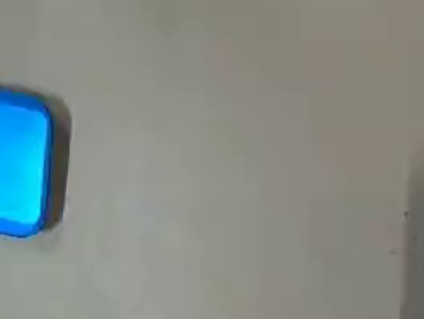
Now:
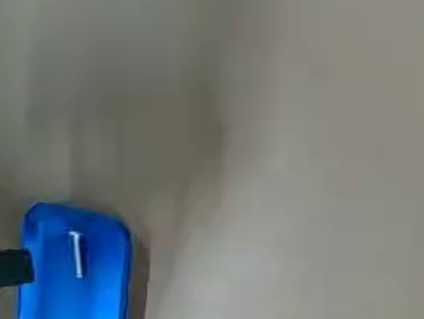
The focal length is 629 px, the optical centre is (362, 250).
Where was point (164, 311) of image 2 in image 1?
[83, 186]
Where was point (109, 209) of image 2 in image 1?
[29, 93]
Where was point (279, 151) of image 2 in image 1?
[185, 39]
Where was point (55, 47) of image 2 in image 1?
out of view
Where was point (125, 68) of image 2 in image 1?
out of view
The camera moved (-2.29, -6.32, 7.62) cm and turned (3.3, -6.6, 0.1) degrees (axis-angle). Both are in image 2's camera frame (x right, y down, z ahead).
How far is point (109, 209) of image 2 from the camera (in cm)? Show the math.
Match in image 1: (29, 93)
Lens distortion: small
Corrected for the turn = (29, 93) rotated by (-3.3, 6.6, -0.1) degrees = (120, 138)
Parallax in y = 138 - 209 = -71 px
Pixels from centre = 138 - 250 = -112 px
Depth = (focal length * move down - pixels from centre * move ahead) / parallax = (629 * (-6.32) - (-112) * 7.62) / (-71) = (-3975.28 - (-853.44)) / (-71) = -3121.84 / (-71) = 44.0 cm
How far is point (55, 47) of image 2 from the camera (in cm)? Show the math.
Match in image 1: out of view, so can't triangulate
Depth by eye ≈ 42.9 cm
